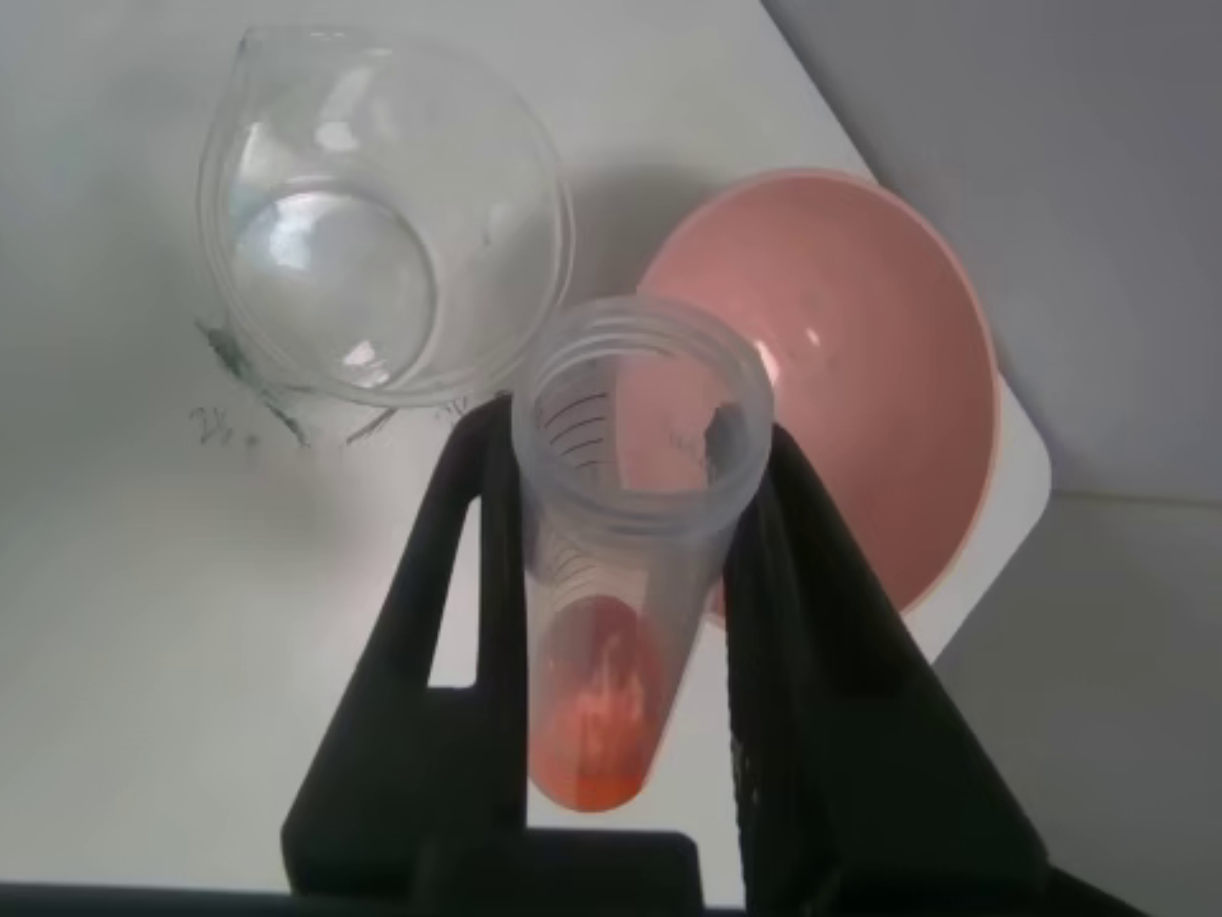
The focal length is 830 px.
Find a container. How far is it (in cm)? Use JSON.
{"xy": [383, 192], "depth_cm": 27.5}
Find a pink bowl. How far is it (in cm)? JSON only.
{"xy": [805, 255], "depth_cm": 29.3}
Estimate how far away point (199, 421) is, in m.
0.257
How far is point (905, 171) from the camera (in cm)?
34.0
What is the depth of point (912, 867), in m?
0.063
